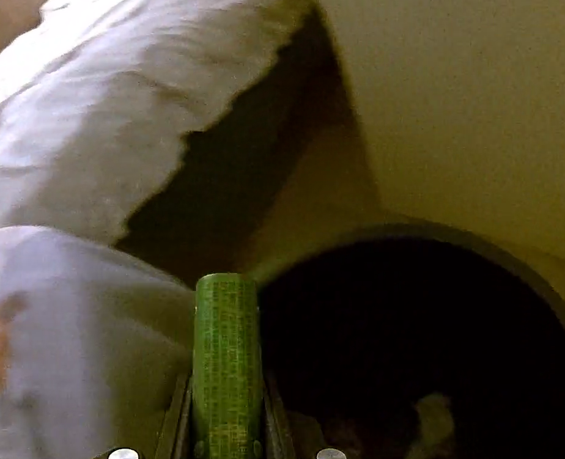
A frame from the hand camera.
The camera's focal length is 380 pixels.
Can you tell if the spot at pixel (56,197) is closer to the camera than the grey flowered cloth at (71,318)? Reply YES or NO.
NO
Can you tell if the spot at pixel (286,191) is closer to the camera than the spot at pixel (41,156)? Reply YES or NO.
NO
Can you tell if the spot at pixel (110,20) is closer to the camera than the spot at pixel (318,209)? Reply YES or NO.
NO
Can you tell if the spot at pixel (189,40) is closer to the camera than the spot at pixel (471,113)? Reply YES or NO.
NO
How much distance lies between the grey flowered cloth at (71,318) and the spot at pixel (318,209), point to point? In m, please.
0.716
